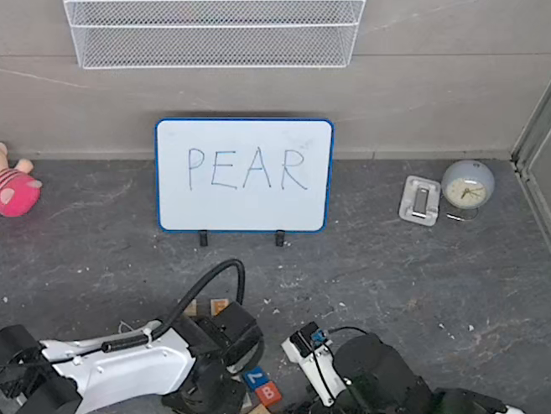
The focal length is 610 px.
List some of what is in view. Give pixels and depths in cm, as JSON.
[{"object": "whiteboard with blue frame", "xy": [252, 174], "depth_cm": 104.8}, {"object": "white wire basket", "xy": [304, 15], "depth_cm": 90.4}, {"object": "round white clock", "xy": [468, 184], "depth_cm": 109.5}, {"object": "small white rectangular box", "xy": [419, 201], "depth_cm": 114.4}]
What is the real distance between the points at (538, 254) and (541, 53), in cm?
36.0
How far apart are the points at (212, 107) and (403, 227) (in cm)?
42.8
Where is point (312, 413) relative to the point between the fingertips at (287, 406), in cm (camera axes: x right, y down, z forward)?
1.5, -2.5, -10.6
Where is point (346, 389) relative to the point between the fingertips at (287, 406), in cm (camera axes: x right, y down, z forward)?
4.0, -7.2, -17.1
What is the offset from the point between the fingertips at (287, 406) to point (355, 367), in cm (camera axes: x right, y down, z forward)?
4.5, -9.9, -18.7
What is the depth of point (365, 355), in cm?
63.7
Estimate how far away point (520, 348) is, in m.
0.974
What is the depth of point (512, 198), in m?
1.176
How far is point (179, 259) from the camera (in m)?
1.077
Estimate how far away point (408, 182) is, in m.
1.180
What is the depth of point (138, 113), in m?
1.188
